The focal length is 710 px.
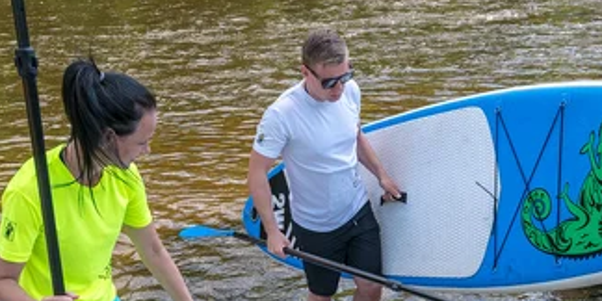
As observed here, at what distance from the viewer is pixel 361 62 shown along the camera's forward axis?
464 inches

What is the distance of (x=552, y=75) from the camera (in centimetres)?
1031

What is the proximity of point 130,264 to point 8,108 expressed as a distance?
5344 millimetres

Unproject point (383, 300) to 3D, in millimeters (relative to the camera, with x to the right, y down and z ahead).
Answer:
(546, 1012, 4913)

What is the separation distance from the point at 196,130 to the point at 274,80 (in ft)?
8.32

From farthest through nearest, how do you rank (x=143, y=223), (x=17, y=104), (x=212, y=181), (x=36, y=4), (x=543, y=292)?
(x=36, y=4) > (x=17, y=104) > (x=212, y=181) > (x=543, y=292) > (x=143, y=223)

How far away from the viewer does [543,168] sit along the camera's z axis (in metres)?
4.47

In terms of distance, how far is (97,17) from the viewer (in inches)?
702

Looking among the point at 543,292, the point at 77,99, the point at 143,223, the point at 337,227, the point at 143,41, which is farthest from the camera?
the point at 143,41

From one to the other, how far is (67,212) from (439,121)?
2961 mm

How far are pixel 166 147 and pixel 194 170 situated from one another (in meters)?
0.90

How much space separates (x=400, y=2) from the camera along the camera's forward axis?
59.9 ft

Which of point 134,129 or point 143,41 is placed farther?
point 143,41

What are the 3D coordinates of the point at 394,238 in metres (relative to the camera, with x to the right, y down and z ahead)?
(0.59, 0.57, 4.67)

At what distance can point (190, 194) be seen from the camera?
22.2 ft

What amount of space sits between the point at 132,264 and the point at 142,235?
3.00m

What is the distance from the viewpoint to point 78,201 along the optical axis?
2.35 metres

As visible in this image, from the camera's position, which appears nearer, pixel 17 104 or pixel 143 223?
pixel 143 223

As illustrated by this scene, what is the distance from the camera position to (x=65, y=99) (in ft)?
7.05

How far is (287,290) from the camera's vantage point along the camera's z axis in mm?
5090

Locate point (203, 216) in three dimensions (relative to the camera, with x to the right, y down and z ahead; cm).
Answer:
(-88, 59, 627)

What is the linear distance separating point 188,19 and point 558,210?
13.9 metres

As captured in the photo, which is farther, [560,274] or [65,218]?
[560,274]
